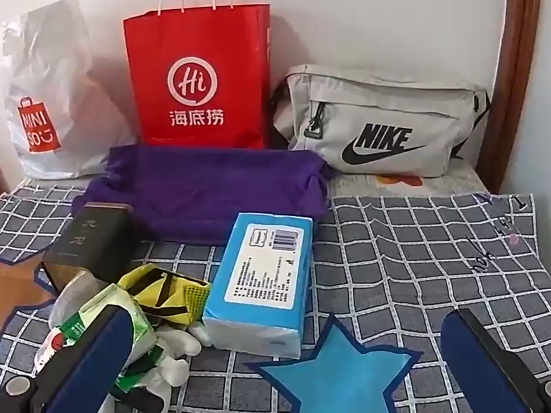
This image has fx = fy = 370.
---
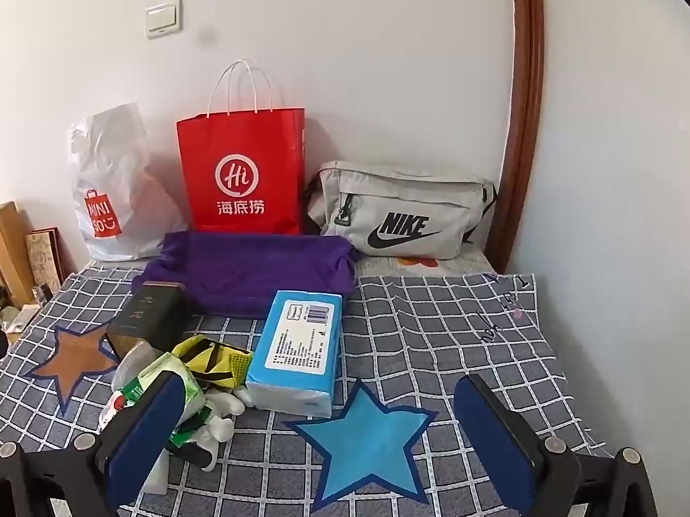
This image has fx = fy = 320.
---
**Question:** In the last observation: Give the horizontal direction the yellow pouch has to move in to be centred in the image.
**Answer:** right

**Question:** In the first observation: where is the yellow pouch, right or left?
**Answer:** left

